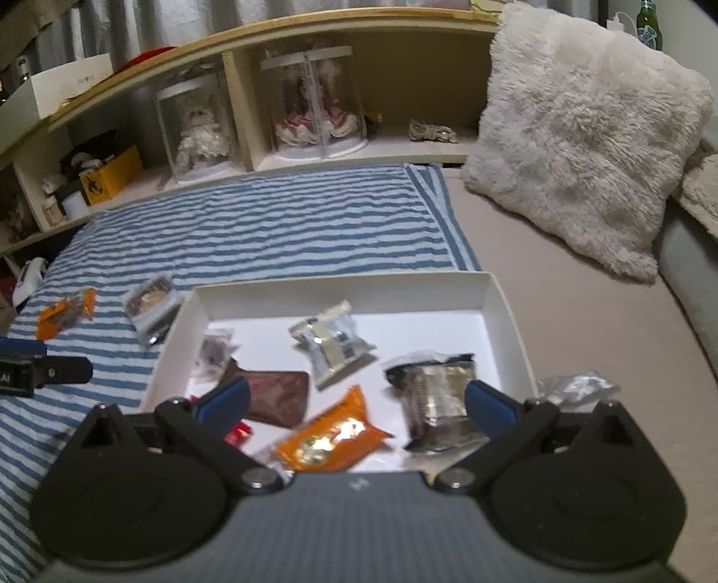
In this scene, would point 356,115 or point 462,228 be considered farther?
point 356,115

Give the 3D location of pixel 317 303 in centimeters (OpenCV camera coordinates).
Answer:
(-4.3, 0.0, 33.9)

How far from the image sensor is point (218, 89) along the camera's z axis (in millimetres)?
500

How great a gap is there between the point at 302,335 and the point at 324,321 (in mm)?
24

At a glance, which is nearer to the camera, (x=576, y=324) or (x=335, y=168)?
(x=576, y=324)

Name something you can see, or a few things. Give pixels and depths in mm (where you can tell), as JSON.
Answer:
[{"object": "dark cake pack", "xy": [433, 399], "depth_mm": 235}, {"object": "clear-wrapped cookie tray", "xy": [151, 303]}, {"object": "fluffy cream pillow", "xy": [584, 135], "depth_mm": 313}, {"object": "orange wrapper", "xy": [65, 312]}, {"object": "white box", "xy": [341, 287], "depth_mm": 327}, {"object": "silver pack", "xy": [330, 343], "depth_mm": 292}]

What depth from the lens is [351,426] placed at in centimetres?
23.3

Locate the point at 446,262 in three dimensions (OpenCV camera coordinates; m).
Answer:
(0.102, -0.049, 0.383)

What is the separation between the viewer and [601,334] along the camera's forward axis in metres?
0.311

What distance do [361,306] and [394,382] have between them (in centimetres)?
9.9

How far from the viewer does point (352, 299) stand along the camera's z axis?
1.100 ft

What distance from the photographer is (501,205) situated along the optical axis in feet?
1.551

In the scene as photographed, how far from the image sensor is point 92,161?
57.3cm

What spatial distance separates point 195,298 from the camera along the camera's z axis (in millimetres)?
328

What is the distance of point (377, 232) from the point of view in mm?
426

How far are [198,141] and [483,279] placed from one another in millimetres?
583

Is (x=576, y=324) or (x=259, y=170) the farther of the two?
(x=259, y=170)

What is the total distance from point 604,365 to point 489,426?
0.932ft
